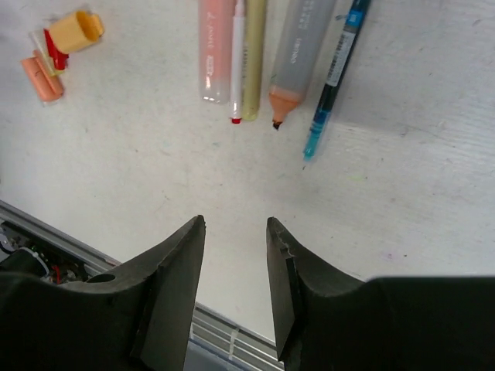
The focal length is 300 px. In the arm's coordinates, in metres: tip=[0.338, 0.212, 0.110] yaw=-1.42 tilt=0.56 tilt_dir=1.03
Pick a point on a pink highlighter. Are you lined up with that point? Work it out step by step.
Pink highlighter: at (215, 11)
Where the gripper would land: (297, 152)
Gap right in the picture ≈ -0.055 m
Gap up in the picture ≈ 0.090 m
Picture right, in the arm's axes = (cos(yaw), sin(yaw)) = (cos(-1.42), sin(-1.42)) = (0.150, -0.989)
Picture up, in the arm's axes = (-sin(yaw), cos(yaw)) = (0.989, 0.150)
Move = gap right × picture right + gap up × picture up = -0.055 × (0.150, -0.989) + 0.090 × (0.989, 0.150) = (0.081, 0.068) m
Goal = tip + move = (0.338, 0.212) + (0.081, 0.068) = (0.419, 0.280) m
Distance to move = √(0.081² + 0.068²) = 0.106 m
Lined up (within 0.02 m)? 0.106 ≥ 0.02, so no
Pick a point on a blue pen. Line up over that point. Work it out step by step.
Blue pen: at (337, 61)
Where the gripper would land: (297, 152)
Gap right in the picture ≈ 0.022 m
Gap up in the picture ≈ 0.066 m
Picture right, in the arm's axes = (cos(yaw), sin(yaw)) = (cos(-1.42), sin(-1.42)) = (0.150, -0.989)
Picture up, in the arm's axes = (-sin(yaw), cos(yaw)) = (0.989, 0.150)
Move = gap right × picture right + gap up × picture up = 0.022 × (0.150, -0.989) + 0.066 × (0.989, 0.150) = (0.069, -0.012) m
Goal = tip + move = (0.338, 0.212) + (0.069, -0.012) = (0.407, 0.200) m
Distance to move = √(0.069² + (-0.012)²) = 0.070 m
Lined up before moving (within 0.02 m)? 0.070 ≥ 0.02, so no
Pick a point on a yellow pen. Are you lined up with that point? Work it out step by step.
Yellow pen: at (255, 76)
Where the gripper would land: (297, 152)
Gap right in the picture ≈ -0.031 m
Gap up in the picture ≈ 0.052 m
Picture right, in the arm's axes = (cos(yaw), sin(yaw)) = (cos(-1.42), sin(-1.42)) = (0.150, -0.989)
Picture up, in the arm's axes = (-sin(yaw), cos(yaw)) = (0.989, 0.150)
Move = gap right × picture right + gap up × picture up = -0.031 × (0.150, -0.989) + 0.052 × (0.989, 0.150) = (0.047, 0.038) m
Goal = tip + move = (0.338, 0.212) + (0.047, 0.038) = (0.385, 0.250) m
Distance to move = √(0.047² + 0.038²) = 0.060 m
Lined up (within 0.02 m)? 0.060 ≥ 0.02, so no
